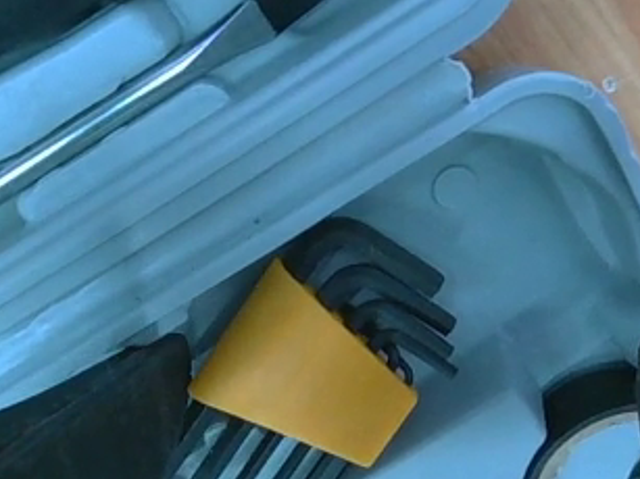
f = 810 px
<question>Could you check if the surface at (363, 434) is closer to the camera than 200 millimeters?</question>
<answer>Yes.</answer>
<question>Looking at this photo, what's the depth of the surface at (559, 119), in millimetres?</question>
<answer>Around 125 millimeters.</answer>
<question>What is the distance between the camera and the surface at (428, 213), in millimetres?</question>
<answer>Around 147 millimeters.</answer>
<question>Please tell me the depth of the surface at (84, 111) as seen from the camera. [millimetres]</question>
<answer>Around 124 millimeters.</answer>
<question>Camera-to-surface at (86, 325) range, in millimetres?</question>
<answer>Around 134 millimeters.</answer>
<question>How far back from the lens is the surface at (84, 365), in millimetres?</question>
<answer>Around 139 millimeters.</answer>
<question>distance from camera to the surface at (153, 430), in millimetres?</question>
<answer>Around 137 millimeters.</answer>
